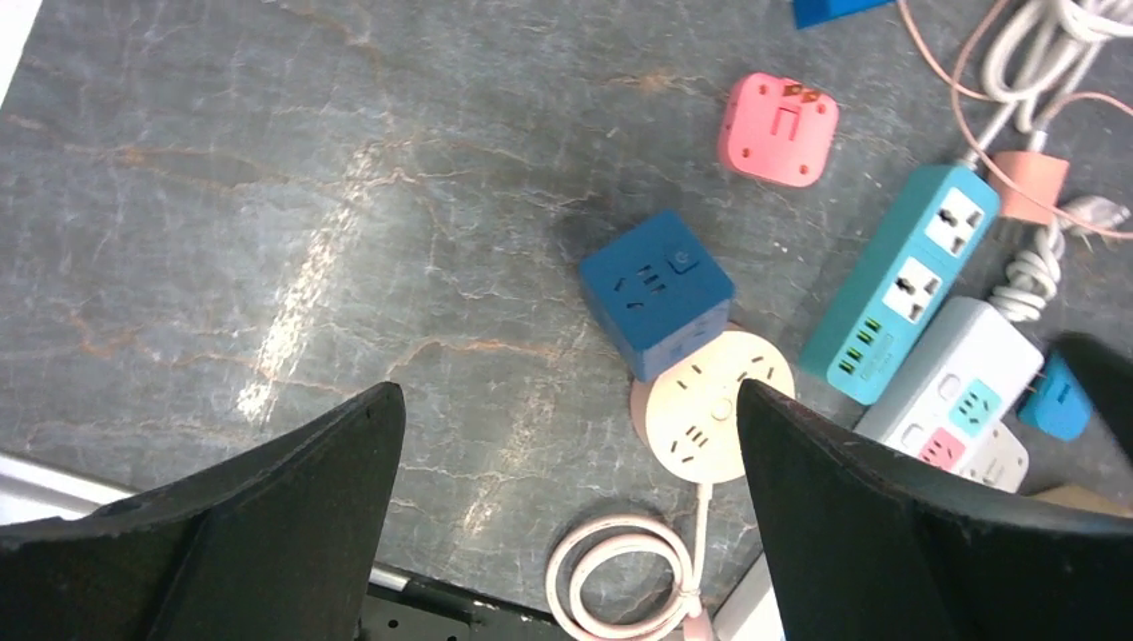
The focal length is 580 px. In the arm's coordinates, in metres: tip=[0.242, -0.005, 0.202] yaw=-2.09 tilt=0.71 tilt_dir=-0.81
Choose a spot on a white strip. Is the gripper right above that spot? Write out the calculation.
White strip: pixel (935, 362)
Going straight down, the gripper lands at: (491, 288)
Gap right in the image ≈ 0.293 m
Gap up in the image ≈ -0.059 m
Image right, in the arm's axes = (cos(yaw), sin(yaw)) = (cos(-2.09), sin(-2.09)) = (-0.496, -0.868)
Image up, in the arm's axes = (-sin(yaw), cos(yaw)) = (0.868, -0.496)
Move = gap right × image right + gap up × image up = 0.293 × (-0.496, -0.868) + (-0.059) × (0.868, -0.496) = (-0.197, -0.225) m
Target = tip + move = (0.242, -0.005) + (-0.197, -0.225) = (0.045, -0.230) m
Length of the move = √((-0.197)² + (-0.225)²) = 0.299 m
Lined up (within 0.02 m)? 0.299 ≥ 0.02, so no
